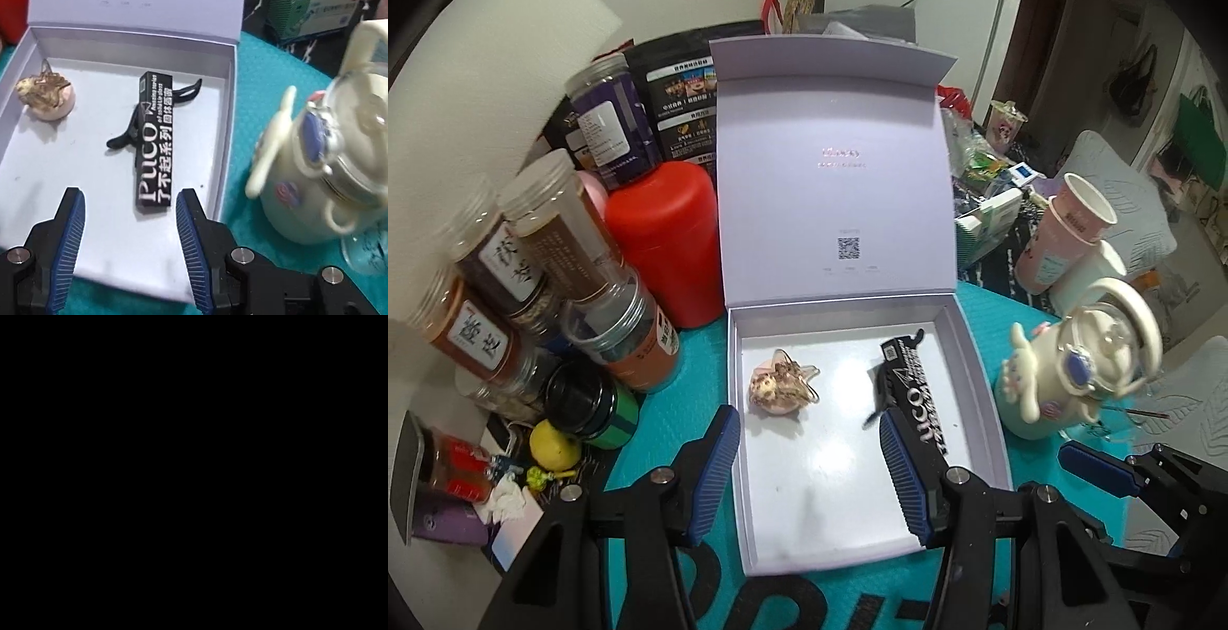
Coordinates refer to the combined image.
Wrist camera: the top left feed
Estimate how far from the lens the lavender gift box near (229, 124) is.
Options: 45 inches | 21 inches | 5 inches | 10 inches
10 inches
As seen in the photo, which lies farther from the camera: the spot at pixel (139, 167) or the cream cartoon kettle near (352, 144)?
Options: the spot at pixel (139, 167) | the cream cartoon kettle near (352, 144)
the spot at pixel (139, 167)
what depth is the black hair clip near (125, 136) at
Options: 11 inches | 16 inches | 23 inches | 7 inches
11 inches
Estimate the true distance between the cream cartoon kettle near (352, 144) and the lavender gift box near (229, 124).
Options: 3 inches | 5 inches
5 inches
Of the two, the spot at pixel (344, 125) and the spot at pixel (106, 11), which one is farther back?
Options: the spot at pixel (106, 11) | the spot at pixel (344, 125)
the spot at pixel (106, 11)
I need the actual distance from the black hair clip near (125, 136) to the spot at pixel (221, 180), not the on-screen one.
Options: 2 inches | 4 inches
4 inches
Would the spot at pixel (385, 217) be farther from the viewpoint than the black PUCO carton near (155, 144)?
Options: Yes | No
No
